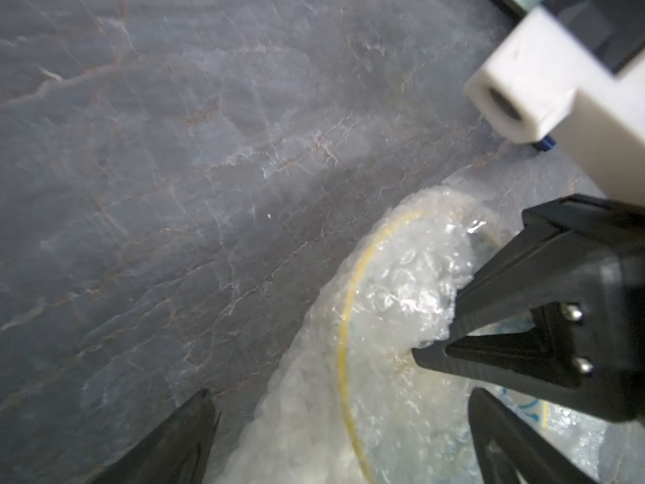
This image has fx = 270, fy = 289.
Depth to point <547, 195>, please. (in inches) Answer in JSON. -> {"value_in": 10.5}
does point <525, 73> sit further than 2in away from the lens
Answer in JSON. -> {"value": true}
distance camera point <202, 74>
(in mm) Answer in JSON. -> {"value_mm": 146}
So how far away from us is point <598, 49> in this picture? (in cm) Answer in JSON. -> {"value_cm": 7.0}
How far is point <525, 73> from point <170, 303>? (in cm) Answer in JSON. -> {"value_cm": 14.9}
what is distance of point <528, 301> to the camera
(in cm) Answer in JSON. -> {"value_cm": 8.9}
